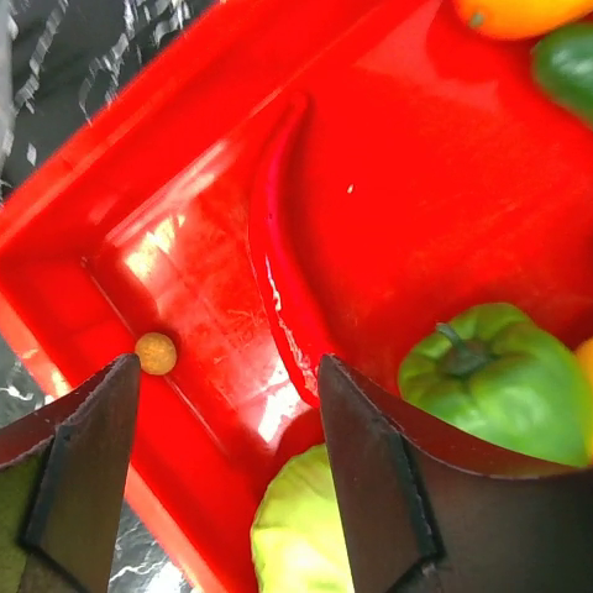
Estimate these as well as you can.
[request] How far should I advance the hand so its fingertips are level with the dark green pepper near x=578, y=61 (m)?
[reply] 0.121
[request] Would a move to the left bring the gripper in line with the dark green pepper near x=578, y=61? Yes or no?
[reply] no
